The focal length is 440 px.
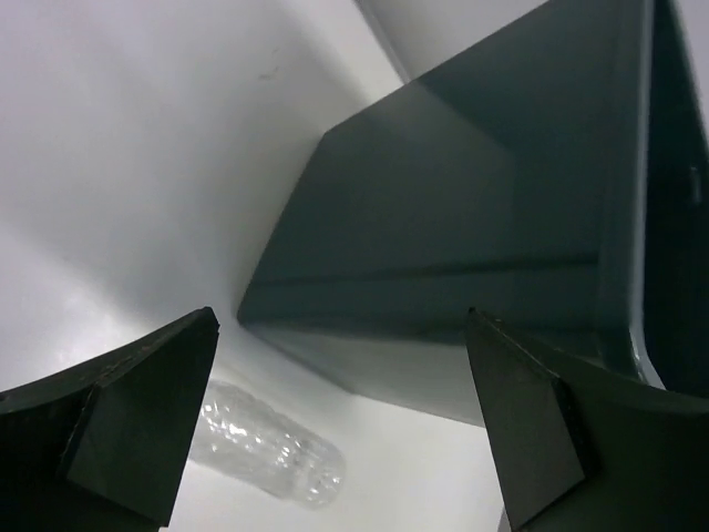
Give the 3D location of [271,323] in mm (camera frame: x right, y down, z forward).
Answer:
(-71, 47, 358)

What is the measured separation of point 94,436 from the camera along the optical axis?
0.082 metres

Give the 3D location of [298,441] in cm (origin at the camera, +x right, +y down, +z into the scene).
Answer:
(-6.2, 18.1, 44.7)

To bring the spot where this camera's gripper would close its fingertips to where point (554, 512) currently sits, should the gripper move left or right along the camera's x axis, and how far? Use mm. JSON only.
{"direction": "right", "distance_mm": 45}

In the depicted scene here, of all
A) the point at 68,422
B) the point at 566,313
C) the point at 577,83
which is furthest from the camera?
the point at 577,83

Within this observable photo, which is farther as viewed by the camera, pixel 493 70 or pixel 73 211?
pixel 73 211

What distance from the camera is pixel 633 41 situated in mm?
218

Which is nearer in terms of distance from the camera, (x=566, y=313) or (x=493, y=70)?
(x=566, y=313)

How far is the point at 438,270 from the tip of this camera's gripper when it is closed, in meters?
0.105

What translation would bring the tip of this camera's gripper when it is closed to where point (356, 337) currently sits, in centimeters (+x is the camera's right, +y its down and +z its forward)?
(0.5, 2.8, 13.5)

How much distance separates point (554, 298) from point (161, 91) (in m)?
0.372

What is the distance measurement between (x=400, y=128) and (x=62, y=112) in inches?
10.40

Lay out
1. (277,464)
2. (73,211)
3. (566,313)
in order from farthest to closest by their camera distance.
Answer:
(277,464) → (73,211) → (566,313)

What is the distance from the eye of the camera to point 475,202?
0.243 meters

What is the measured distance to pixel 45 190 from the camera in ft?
1.044

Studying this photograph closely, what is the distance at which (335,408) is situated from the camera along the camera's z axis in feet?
1.617

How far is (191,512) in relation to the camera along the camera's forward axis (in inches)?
14.55

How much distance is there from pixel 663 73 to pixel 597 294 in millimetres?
307

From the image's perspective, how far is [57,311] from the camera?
12.44 inches

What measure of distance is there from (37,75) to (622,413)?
41.4 centimetres

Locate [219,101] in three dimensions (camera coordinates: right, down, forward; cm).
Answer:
(-13.7, -16.3, 42.8)

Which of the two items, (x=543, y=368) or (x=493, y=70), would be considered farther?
(x=493, y=70)

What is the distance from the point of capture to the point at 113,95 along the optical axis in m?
0.357

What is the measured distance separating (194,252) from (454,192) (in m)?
0.248

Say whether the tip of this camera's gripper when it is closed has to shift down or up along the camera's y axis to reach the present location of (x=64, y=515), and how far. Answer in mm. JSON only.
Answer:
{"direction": "down", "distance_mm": 25}

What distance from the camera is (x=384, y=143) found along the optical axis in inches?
14.42

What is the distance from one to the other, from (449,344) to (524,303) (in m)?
0.050
